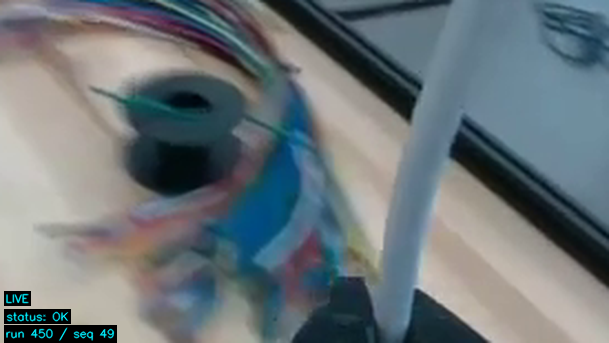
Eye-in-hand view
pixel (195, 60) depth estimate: 47.5 centimetres
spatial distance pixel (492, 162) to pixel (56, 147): 25.2 centimetres
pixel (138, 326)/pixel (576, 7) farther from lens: pixel (576, 7)
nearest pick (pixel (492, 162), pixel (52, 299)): pixel (52, 299)
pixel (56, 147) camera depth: 38.1 centimetres
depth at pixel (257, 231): 34.3 centimetres
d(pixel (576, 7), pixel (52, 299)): 277.5 centimetres
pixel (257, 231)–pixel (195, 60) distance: 17.3 centimetres
